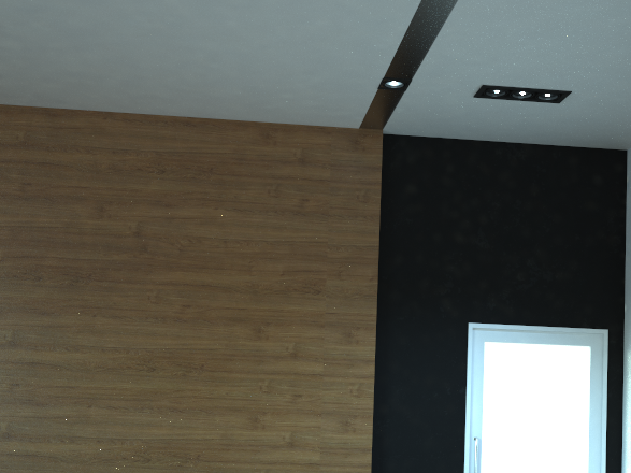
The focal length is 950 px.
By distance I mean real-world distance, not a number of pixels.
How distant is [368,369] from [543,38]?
297 cm

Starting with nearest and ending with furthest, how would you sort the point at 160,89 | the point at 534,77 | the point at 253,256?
the point at 534,77 → the point at 160,89 → the point at 253,256

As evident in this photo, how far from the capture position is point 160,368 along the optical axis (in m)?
7.48

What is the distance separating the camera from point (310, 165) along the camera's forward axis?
7.88 m

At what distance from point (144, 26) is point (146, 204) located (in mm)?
1967

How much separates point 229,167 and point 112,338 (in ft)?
5.46

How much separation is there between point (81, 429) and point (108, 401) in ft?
0.98

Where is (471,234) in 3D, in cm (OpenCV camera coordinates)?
(130, -1, 801)

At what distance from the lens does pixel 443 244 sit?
7.98 meters

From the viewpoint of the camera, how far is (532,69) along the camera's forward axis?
649 centimetres

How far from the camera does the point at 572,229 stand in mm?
8104

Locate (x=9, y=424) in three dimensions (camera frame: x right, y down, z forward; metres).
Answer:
(-2.38, 1.45, 7.29)

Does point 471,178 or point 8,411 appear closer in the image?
point 8,411

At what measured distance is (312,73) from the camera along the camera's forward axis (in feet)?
22.1

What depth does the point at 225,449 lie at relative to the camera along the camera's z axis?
24.3 feet

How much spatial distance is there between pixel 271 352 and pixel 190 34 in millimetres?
2639

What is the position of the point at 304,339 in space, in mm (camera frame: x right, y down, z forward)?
(-87, 826, 7627)

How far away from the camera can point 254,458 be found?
742cm

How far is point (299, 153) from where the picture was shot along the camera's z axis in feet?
25.9

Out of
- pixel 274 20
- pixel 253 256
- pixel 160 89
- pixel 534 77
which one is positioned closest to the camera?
pixel 274 20

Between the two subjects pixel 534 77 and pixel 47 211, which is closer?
pixel 534 77

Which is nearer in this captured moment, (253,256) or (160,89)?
(160,89)

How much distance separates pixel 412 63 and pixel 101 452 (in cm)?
374
